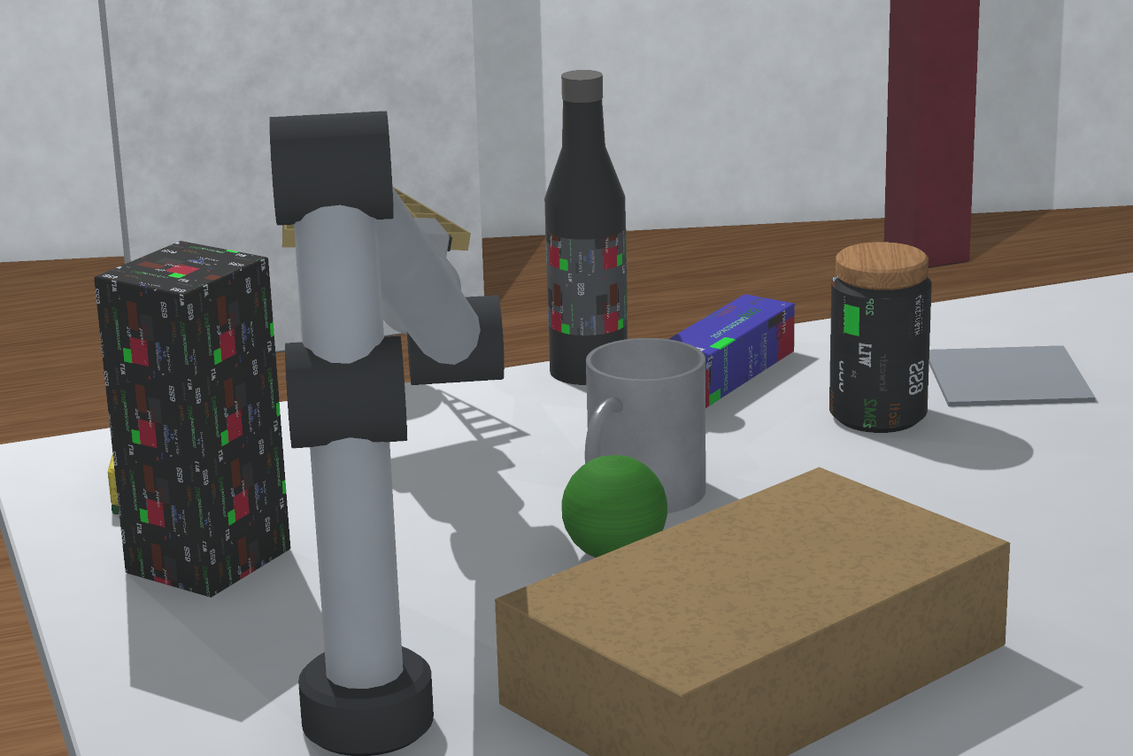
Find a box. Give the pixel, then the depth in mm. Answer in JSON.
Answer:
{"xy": [194, 415], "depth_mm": 1379}

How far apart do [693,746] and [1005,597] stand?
0.811ft

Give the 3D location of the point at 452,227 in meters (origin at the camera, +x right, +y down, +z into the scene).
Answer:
(-0.083, -0.109, 1.677)

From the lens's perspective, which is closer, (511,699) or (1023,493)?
(511,699)

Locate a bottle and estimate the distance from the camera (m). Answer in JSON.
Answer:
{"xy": [584, 235], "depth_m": 1.694}

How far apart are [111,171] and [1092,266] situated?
5.750 ft

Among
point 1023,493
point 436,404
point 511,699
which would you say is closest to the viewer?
point 511,699

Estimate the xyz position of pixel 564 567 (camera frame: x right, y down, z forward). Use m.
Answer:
(-0.001, 0.119, 1.451)

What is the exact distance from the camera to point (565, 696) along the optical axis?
1240mm

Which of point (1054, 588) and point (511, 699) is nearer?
point (511, 699)

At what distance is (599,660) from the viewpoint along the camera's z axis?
1208 millimetres

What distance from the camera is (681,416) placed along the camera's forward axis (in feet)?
4.93

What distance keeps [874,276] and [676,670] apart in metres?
0.49

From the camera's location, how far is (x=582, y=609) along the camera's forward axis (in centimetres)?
125.2

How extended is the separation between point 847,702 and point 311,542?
40.5cm

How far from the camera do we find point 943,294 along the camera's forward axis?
12.850ft

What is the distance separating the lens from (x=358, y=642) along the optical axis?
1.23 metres

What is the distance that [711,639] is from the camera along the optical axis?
1216 millimetres

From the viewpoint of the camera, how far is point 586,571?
129.5cm
